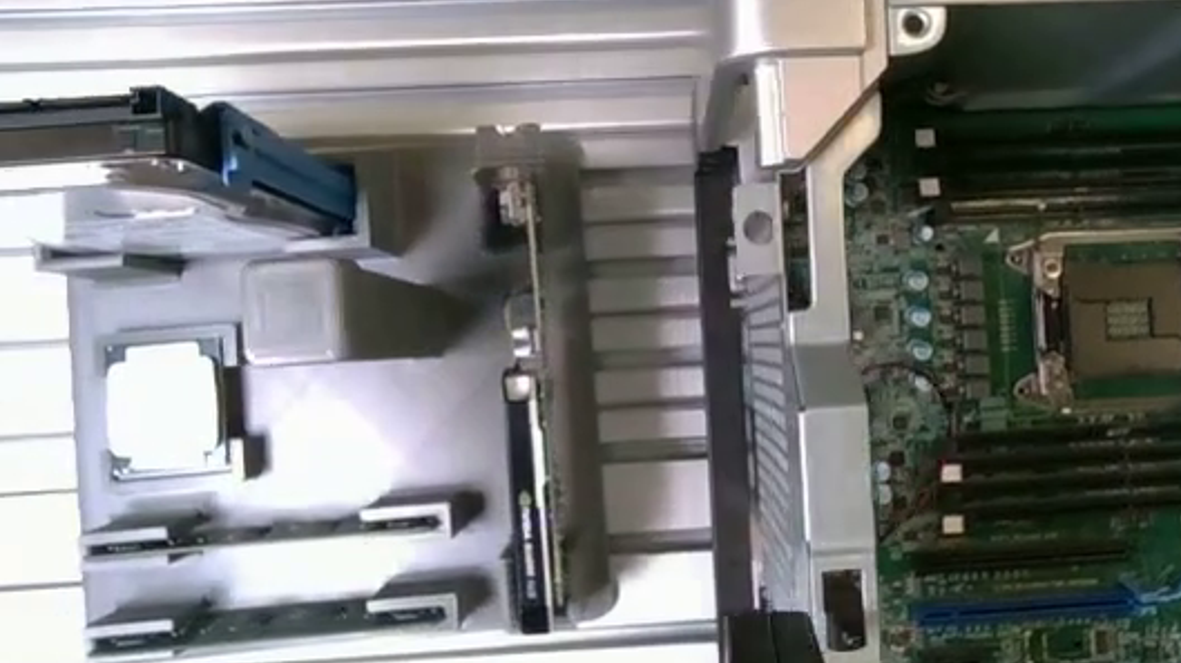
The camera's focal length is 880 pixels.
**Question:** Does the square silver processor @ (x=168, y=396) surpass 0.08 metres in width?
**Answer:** nope

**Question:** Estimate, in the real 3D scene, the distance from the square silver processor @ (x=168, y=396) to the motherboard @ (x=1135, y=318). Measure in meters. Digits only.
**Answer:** 0.403

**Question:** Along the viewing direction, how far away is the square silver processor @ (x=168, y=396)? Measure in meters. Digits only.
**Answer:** 0.356

